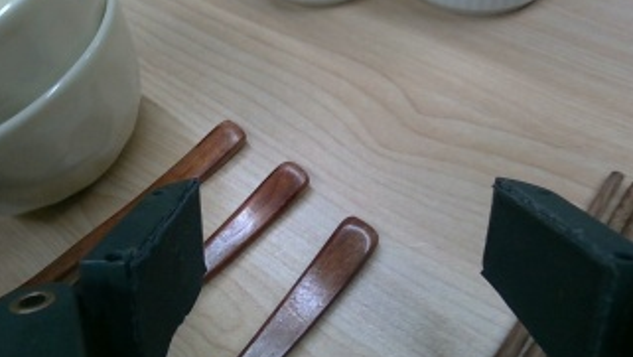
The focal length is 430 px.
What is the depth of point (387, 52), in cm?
21.7
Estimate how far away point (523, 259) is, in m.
0.084
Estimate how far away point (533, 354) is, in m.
0.131
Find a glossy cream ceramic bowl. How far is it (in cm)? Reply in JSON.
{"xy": [40, 156], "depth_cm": 14.7}
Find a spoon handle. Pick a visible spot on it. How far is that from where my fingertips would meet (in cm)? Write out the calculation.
Where the fingertips would meet: pixel (342, 202), depth ≈ 11.2 cm
Spoon handle: pixel (346, 251), depth ≈ 15.5 cm
Forward = object depth - fingertip depth = 15.5 - 11.2 = 4.3 cm
Right of the fingertips ≈ 0.5 cm
Down from the fingertips ≈ 2.0 cm
Distance = sqrt(forward^2 + right^2 + down^2) = sqrt(4.3^2 + 0.5^2 + 2.0^2) = 4.8 cm
